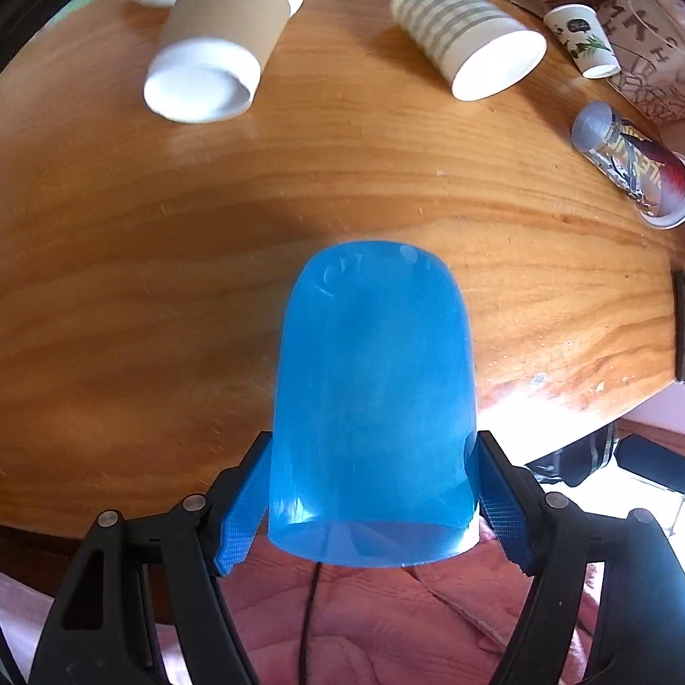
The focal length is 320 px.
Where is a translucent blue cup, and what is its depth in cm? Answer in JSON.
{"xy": [372, 474], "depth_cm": 7.5}
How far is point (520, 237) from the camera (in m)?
0.178
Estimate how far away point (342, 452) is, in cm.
7.8
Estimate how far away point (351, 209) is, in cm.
14.5
